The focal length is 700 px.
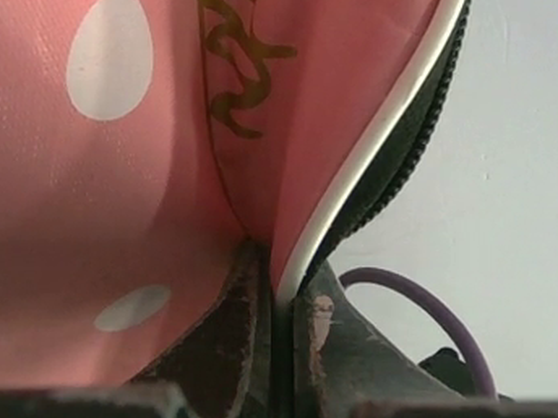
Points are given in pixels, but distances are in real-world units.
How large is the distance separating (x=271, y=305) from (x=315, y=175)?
21 mm

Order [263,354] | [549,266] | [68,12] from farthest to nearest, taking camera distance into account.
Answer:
[549,266], [68,12], [263,354]

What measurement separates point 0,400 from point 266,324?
70 millimetres

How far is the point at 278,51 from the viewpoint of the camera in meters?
0.126

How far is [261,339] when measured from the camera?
0.097 meters

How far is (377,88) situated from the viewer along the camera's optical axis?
10.4 centimetres

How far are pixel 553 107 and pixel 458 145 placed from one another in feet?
0.321

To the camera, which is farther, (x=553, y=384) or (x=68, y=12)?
(x=553, y=384)

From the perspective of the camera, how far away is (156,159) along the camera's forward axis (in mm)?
149

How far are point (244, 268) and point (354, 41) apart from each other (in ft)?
0.143

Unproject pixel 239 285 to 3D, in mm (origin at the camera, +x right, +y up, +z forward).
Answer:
(-6, -12, 114)

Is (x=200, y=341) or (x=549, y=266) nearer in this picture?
(x=200, y=341)

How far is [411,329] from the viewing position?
0.783 m

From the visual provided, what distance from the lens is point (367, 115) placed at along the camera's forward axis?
105 mm

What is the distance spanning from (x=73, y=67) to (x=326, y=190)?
61 millimetres

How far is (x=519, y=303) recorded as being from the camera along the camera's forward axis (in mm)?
766

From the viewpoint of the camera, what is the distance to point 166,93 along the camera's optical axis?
0.479ft

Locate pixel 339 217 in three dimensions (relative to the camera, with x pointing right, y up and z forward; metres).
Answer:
(0.010, -0.001, 0.112)

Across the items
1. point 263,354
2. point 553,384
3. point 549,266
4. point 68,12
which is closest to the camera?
point 263,354

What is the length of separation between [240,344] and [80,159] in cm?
6.8

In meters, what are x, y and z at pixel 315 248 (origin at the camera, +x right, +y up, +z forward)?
(0.006, -0.006, 0.111)

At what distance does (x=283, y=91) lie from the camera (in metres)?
0.126

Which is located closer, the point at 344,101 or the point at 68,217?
the point at 344,101
